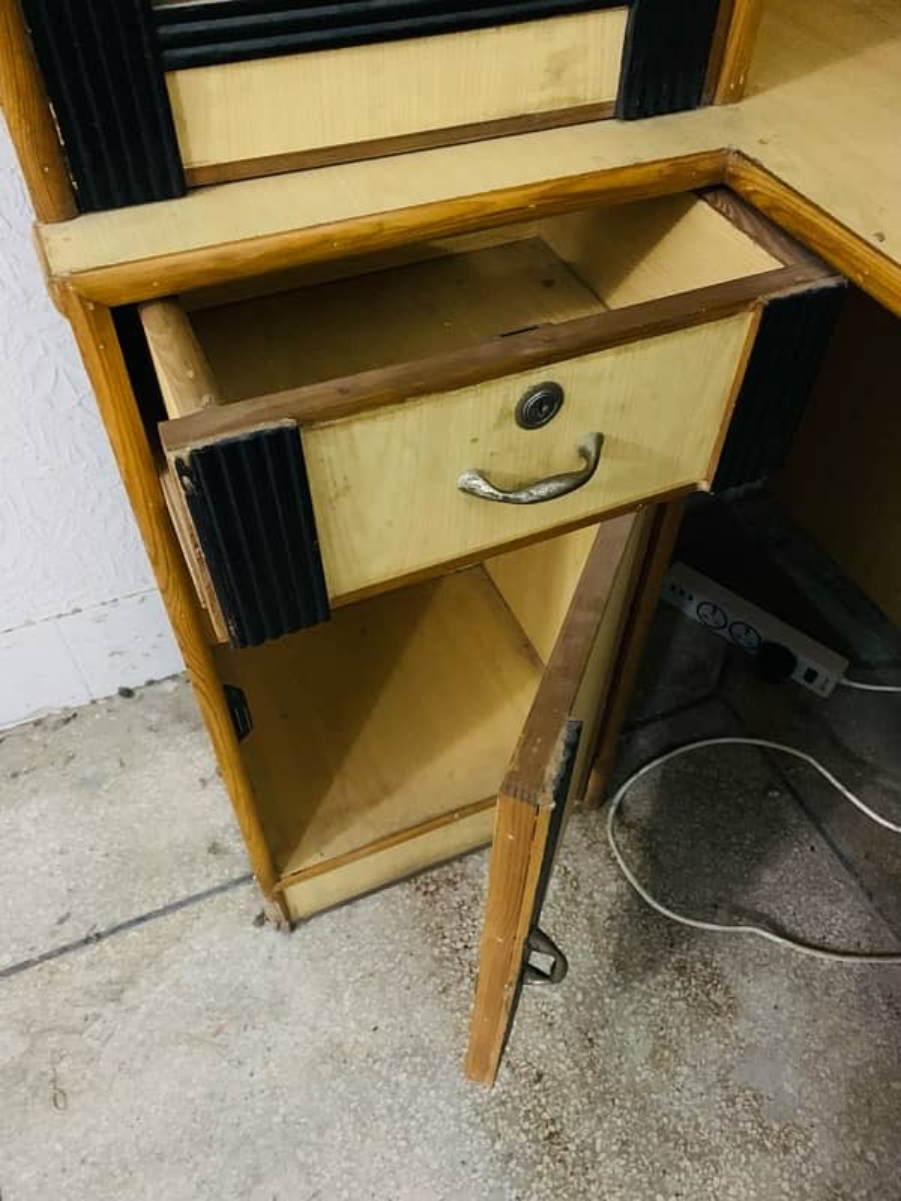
[request] I want to know how far the upper drawer located at (454, 398) is from the camera. [cm] Round it.
[reply] 82
[request] For the spot at pixel (858, 6) and the spot at pixel (198, 206), which is farther from the camera?
[reply] spot at pixel (858, 6)
[request] is the camera less than 36 centimeters away from the light yellow plywood panel located at (397, 87)
Return a boolean.
[reply] false
[request] What is the depth value of the spot at pixel (700, 62) in cm? Round it.
[reply] 94
